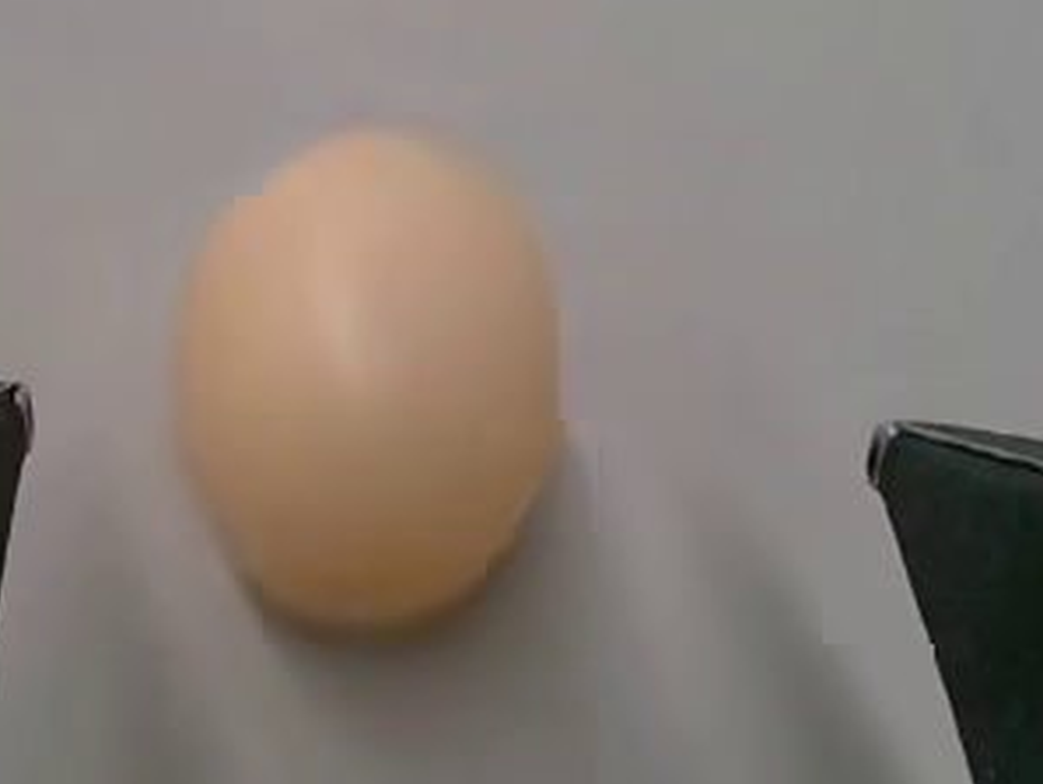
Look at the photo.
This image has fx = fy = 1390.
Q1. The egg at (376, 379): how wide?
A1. Best guess: 3.9 centimeters.

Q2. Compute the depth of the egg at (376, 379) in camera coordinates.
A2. Roughly 12.6 centimeters.

